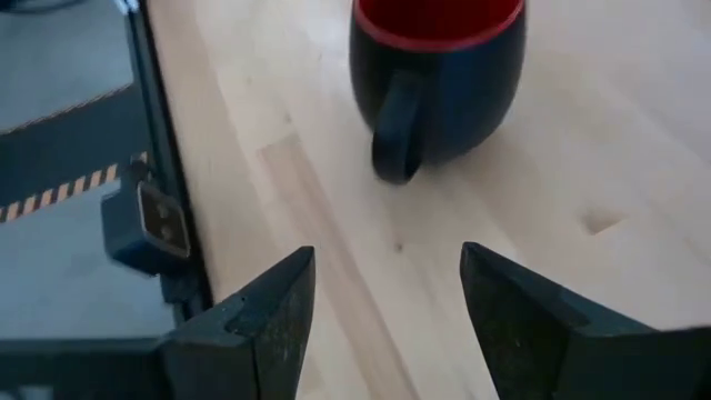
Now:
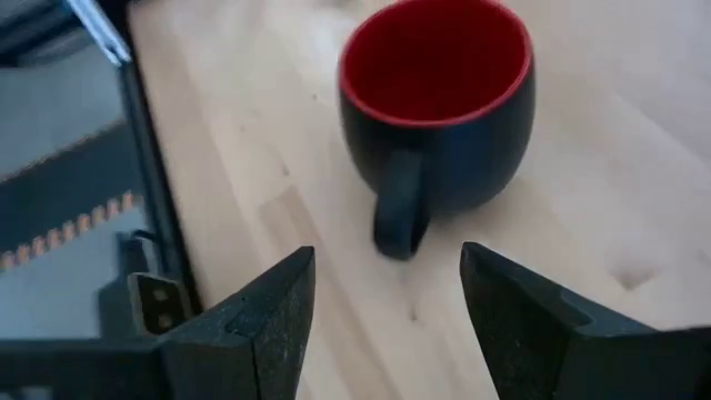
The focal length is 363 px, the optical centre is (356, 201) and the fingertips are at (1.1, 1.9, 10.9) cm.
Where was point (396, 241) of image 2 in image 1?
[392, 158]
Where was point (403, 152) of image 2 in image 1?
[404, 75]
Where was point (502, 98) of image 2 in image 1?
[498, 29]
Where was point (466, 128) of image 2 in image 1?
[463, 55]
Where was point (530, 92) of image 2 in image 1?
[521, 34]
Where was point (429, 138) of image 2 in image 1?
[429, 61]
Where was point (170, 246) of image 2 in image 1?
[171, 178]
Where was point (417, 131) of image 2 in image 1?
[418, 54]
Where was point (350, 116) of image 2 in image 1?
[357, 43]
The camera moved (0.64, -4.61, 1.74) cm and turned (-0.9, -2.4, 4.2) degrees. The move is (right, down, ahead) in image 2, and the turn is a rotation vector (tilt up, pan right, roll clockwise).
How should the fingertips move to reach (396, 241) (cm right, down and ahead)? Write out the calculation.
In image 1: (392, 158)
Lens distortion: small
Corrected for the turn = (392, 158) rotated by (0.9, 2.4, -4.2) degrees = (404, 149)
Shift in y = 149 − 241 = -92 px
Pixels from centre = 149 − 201 = -52 px
Depth = (focal length × move down − pixels from centre × move ahead) / shift = (363 × (-4.61) − (-52) × 1.74) / (-92) = (-1673.43 − (-90.48)) / (-92) = -1582.95 / (-92) = 17.2 cm
Right of the camera = (x − centre x) × depth / focal length = (396 − 356) × 17.2 / 363 = 1.9 cm
Down from the camera = (y − centre y) × depth / focal length = (241 − 201) × 17.2 / 363 = 1.9 cm
Offset = (right, down, depth) − fingertips = (1.9, 1.9, 17.2) − (1.1, 1.9, 10.9) = (0.8, 0.0, 6.3) cm
Would closing now pinch that exact spot? no
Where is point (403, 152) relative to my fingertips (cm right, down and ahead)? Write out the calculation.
In image 1: (404, 75)
Lens distortion: small
Corrected for the turn = (404, 75) rotated by (0.9, 2.4, -4.2) degrees = (410, 64)
Shift in y = 64 − 152 = -88 px
Pixels from centre = 64 − 201 = -137 px
Depth = (focal length × move down − pixels from centre × move ahead) / shift = (363 × (-4.61) − (-137) × 1.74) / (-88) = (-1673.43 − (-238.38)) / (-88) = -1435.05 / (-88) = 16.3 cm
Right of the camera = (x − centre x) × depth / focal length = (403 − 356) × 16.3 / 363 = 2.1 cm
Down from the camera = (y − centre y) × depth / focal length = (152 − 201) × 16.3 / 363 = -2.2 cm
Offset = (right, down, depth) − fingertips = (2.1, -2.2, 16.3) − (1.1, 1.9, 10.9) = (1.0, -4.1, 5.4) cm
Would closing now pinch that exact spot? no
